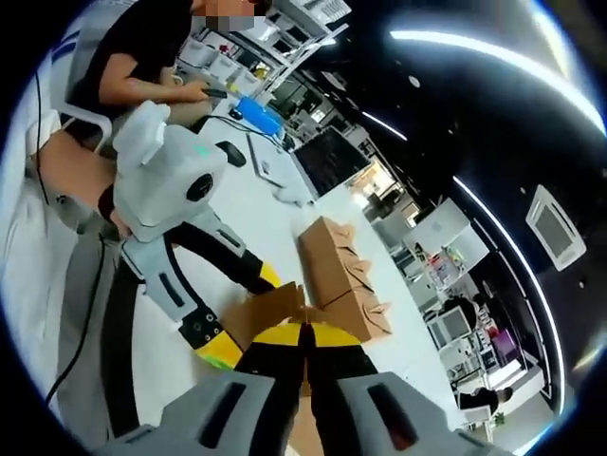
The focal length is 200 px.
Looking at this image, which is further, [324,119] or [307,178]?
[324,119]

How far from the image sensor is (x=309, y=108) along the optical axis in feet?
16.17

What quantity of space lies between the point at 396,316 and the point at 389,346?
205 millimetres

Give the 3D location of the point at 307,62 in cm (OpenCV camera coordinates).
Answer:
(3.9, -460.3, 412.0)

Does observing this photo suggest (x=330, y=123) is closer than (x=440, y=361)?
No

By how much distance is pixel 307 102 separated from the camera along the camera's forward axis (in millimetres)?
4841

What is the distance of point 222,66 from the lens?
1.34 meters

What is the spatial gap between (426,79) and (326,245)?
3193 mm

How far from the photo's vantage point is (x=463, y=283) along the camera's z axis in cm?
405.8

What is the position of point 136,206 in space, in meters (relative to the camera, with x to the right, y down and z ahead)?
(-0.102, -0.013, 0.087)

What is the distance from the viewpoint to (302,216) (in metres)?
0.59

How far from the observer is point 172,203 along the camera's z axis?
0.333 ft

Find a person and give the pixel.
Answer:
(142, 66)

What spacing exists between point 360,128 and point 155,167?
564.7 centimetres

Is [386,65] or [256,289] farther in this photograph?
[386,65]

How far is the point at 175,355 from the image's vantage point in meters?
0.14

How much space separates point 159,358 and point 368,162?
0.74 m

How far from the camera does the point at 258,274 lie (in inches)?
7.06
